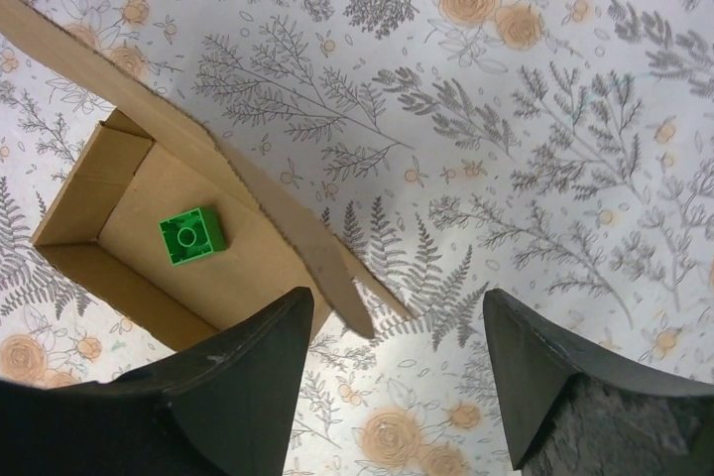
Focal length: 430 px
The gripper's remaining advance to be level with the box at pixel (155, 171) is 0.158 m.
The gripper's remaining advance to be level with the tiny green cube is 0.117 m.
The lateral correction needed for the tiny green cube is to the left.
